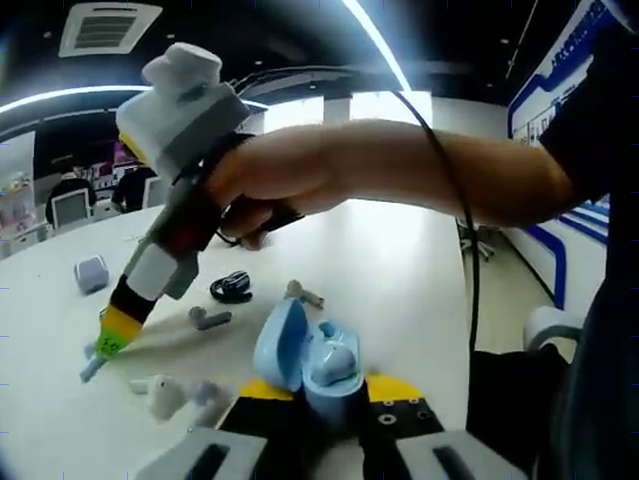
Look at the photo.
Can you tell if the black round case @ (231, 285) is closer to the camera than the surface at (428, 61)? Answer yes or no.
Yes
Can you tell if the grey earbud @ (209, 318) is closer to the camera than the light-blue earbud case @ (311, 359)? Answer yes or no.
No
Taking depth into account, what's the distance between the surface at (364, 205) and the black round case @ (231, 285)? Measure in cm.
Roughly 58.3 cm
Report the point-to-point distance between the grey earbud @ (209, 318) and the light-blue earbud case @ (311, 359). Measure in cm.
Roughly 10.9 cm
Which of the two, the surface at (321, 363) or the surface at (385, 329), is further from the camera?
The surface at (385, 329)
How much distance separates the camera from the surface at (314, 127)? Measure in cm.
Roughly 13.6 cm
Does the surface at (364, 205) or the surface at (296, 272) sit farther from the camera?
The surface at (364, 205)
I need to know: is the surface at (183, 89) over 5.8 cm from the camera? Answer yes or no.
Yes
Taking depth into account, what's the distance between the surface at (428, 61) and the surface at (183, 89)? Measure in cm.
Roughly 425.5 cm
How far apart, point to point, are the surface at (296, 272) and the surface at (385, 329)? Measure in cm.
Roughly 12.3 cm
